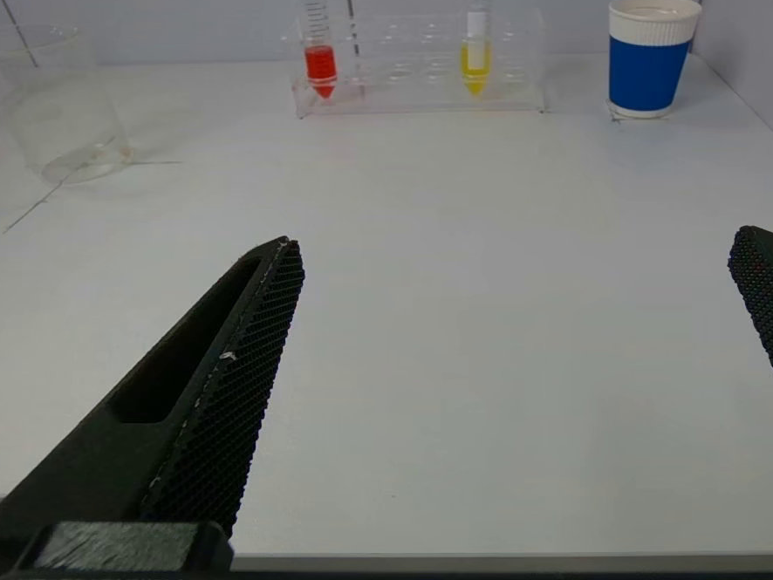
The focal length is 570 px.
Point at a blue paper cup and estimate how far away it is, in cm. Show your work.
Position in the image: (653, 20)
Edge pixels: (610, 57), (685, 57)
Apparent size = 685 - 610 = 75 px
Actual size ≈ 6.3 cm
Distance = focal length · actual size / apparent size = 570 · 6.3 / 75 = 47.9 cm
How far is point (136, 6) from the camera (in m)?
0.64
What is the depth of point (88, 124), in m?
0.44
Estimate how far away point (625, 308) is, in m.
0.32
